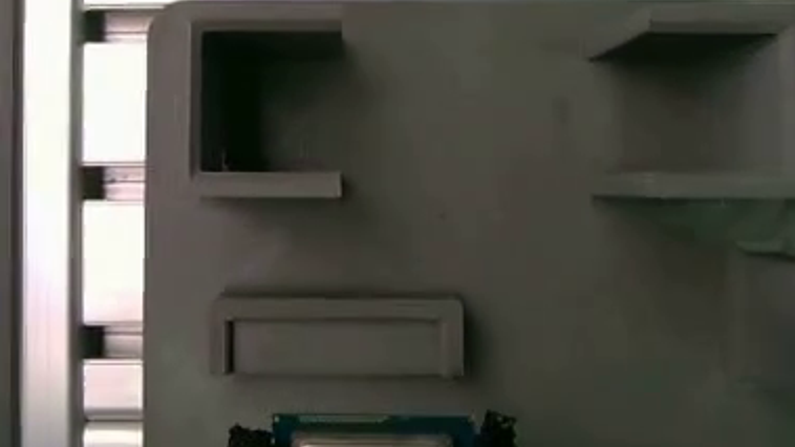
The grey holder block at pixel column 267, row 334 sits 0.193m from the camera.
A gripper closing on the grey holder block at pixel column 267, row 334 needs an opening of about 0.019m.
The true length of the grey holder block at pixel column 267, row 334, not its pixel size, is 0.057m.
